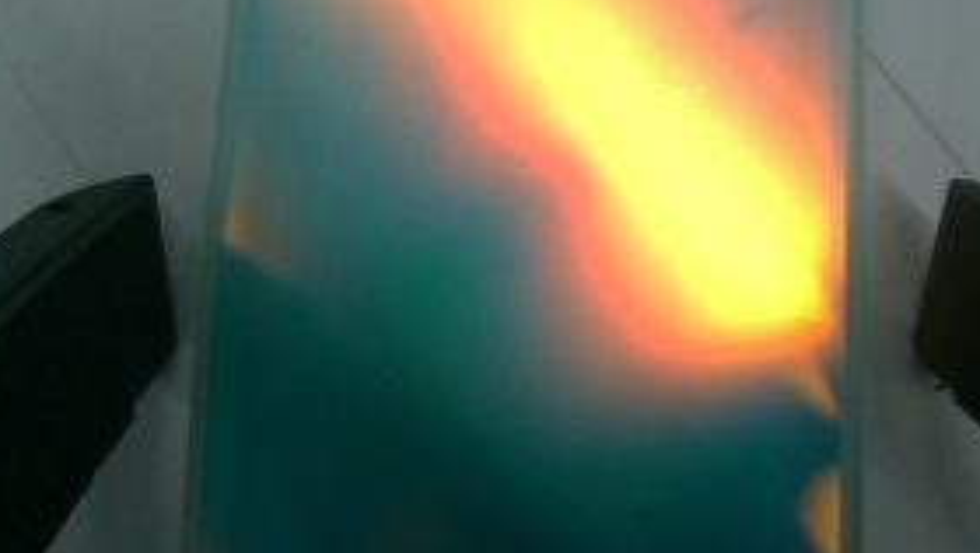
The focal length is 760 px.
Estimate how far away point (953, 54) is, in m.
0.095
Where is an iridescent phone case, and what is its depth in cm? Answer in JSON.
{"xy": [519, 400], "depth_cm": 8.2}
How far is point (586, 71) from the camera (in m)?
0.094
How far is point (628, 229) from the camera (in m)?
0.091
